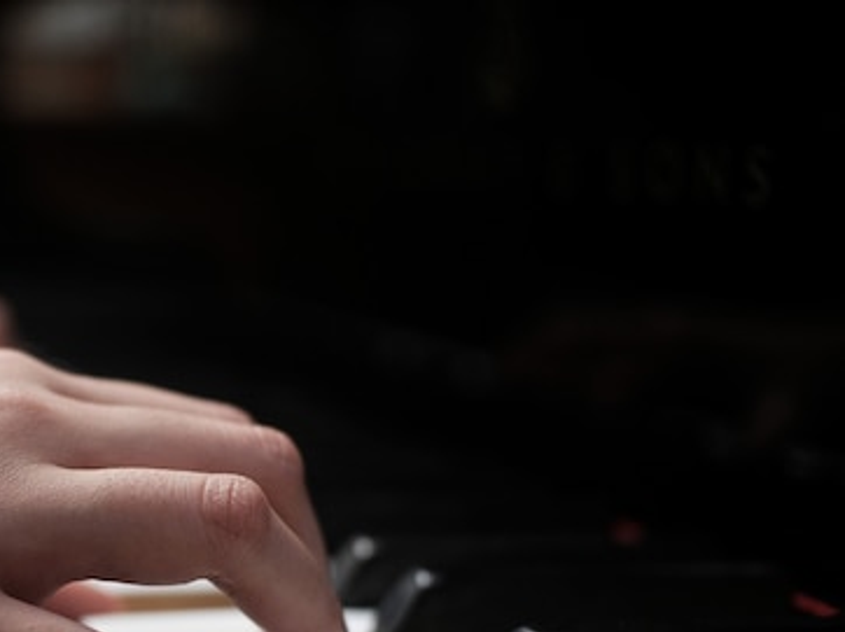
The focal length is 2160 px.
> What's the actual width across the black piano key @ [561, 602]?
1.0 centimeters
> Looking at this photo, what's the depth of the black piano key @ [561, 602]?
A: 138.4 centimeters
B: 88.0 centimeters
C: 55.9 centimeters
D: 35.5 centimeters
D
